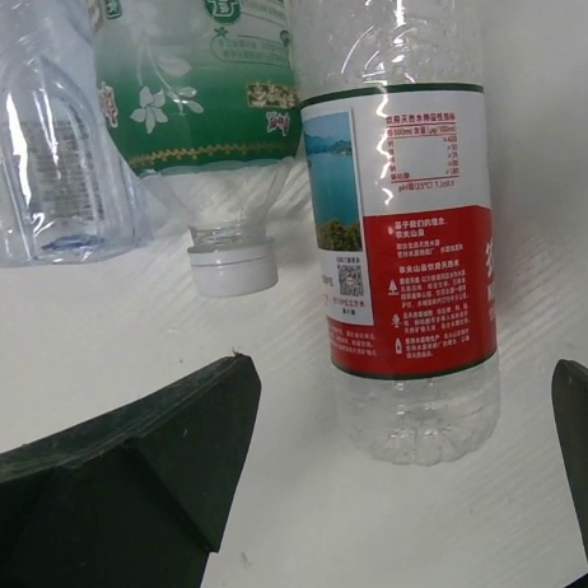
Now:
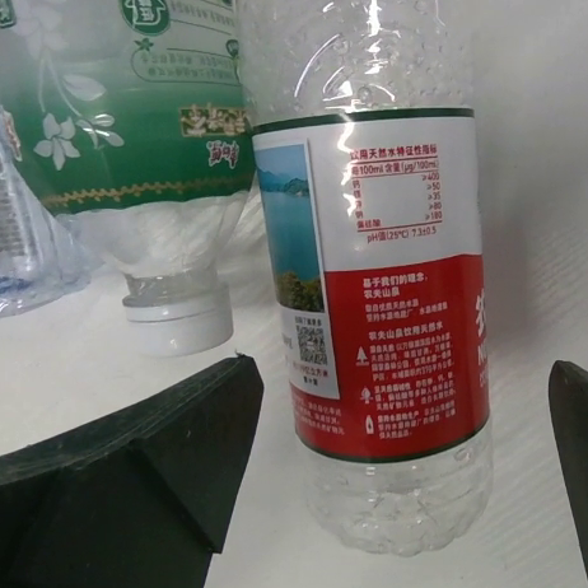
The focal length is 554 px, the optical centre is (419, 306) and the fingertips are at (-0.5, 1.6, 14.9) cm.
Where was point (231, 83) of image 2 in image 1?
[284, 65]
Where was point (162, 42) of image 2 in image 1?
[234, 30]
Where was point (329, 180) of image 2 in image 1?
[368, 140]
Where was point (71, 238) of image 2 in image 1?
[147, 197]
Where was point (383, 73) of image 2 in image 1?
[412, 54]
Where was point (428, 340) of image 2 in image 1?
[447, 275]
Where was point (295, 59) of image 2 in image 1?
[343, 42]
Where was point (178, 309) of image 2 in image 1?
[233, 256]
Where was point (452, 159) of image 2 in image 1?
[467, 126]
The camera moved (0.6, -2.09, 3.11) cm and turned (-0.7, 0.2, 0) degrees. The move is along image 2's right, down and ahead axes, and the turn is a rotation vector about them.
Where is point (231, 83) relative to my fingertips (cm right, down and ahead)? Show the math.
In image 1: (284, 65)
Lens distortion: small
With the camera's turn undone = (284, 65) rotated by (0.7, -0.2, 0) degrees = (281, 57)
Parallax in x = 281 − 231 = 50 px
Pixels from centre = 281 − 419 = -138 px
Depth = (focal length × move right − pixels from centre × move ahead) ÷ parallax = (554 × 0.6 − (-138) × 3.11) ÷ 50 = (332.4 − (-429.18)) ÷ 50 = 761.58 ÷ 50 = 15.2 cm
Right of the camera = (x − centre x) × depth ÷ focal length = (231 − 419) × 15.2 ÷ 554 = -5.2 cm
Down from the camera = (y − centre y) × depth ÷ focal length = (83 − 306) × 15.2 ÷ 554 = -6.1 cm
Offset = (right, down, depth) − fingertips = (-5.2, -6.1, 15.2) − (-0.5, 1.6, 14.9) = (-4.7, -7.7, 0.3) cm
Between the fingers? no
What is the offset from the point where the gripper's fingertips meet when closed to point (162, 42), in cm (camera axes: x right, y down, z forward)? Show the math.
In image 1: (234, 30)
Lens distortion: small
With the camera's turn undone = (234, 30) rotated by (0.7, -0.2, 0) degrees = (231, 21)
Parallax in x = 231 − 162 = 69 px
Pixels from centre = 231 − 419 = -188 px
Depth = (focal length × move right − pixels from centre × move ahead) ÷ parallax = (554 × 0.6 − (-188) × 3.11) ÷ 69 = (332.4 − (-584.68)) ÷ 69 = 917.08 ÷ 69 = 13.3 cm
Right of the camera = (x − centre x) × depth ÷ focal length = (162 − 419) × 13.3 ÷ 554 = -6.2 cm
Down from the camera = (y − centre y) × depth ÷ focal length = (42 − 306) × 13.3 ÷ 554 = -6.3 cm
Offset = (right, down, depth) − fingertips = (-6.2, -6.3, 13.3) − (-0.5, 1.6, 14.9) = (-5.7, -7.9, -1.6) cm
Between the fingers? no
